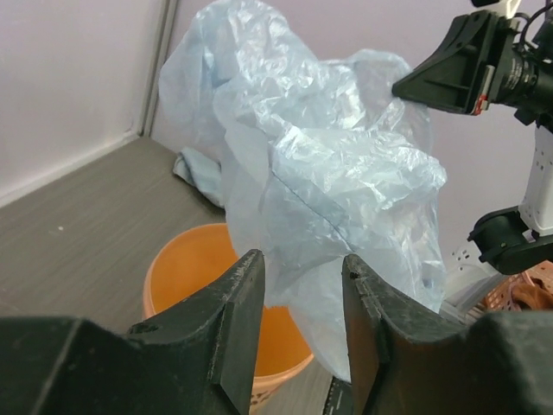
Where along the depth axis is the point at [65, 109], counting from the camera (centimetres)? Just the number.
80
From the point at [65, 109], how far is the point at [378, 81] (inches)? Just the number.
27
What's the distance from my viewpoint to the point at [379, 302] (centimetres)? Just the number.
9
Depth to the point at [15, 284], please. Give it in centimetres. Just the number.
64
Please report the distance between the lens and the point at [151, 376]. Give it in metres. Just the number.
0.05
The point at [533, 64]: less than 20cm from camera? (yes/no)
no
